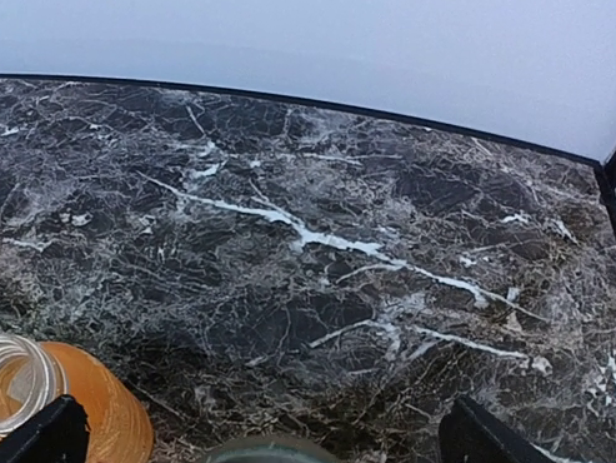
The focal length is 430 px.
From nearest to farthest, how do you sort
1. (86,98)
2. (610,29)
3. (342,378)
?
(342,378) < (610,29) < (86,98)

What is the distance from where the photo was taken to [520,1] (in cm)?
30.0

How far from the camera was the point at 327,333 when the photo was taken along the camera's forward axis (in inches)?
10.27

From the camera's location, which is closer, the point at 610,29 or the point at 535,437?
the point at 535,437

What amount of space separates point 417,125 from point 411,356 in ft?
0.724

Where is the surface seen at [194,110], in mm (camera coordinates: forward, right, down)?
(372, -103, -111)

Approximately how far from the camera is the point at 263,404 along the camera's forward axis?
23.1cm

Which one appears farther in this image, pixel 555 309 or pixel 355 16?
pixel 355 16

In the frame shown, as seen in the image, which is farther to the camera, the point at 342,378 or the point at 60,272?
the point at 60,272

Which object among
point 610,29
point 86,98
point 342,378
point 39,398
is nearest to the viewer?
point 39,398

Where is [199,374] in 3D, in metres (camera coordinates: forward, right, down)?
(0.237, -0.063, 0.085)

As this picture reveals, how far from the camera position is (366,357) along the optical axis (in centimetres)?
25.3

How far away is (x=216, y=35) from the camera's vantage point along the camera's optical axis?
37.3cm

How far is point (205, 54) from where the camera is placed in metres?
0.392

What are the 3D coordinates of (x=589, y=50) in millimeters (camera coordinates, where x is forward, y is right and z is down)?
(318, 268, -162)

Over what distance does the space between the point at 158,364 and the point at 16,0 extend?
0.420 metres

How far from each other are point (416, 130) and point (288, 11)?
0.520ft

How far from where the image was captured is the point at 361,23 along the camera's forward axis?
0.345 metres

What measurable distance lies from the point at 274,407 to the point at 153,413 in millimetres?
70

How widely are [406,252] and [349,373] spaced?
0.099 meters

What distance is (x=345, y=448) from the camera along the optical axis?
220 mm

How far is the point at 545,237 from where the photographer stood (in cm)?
32.0

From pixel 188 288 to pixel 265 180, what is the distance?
10.7 cm
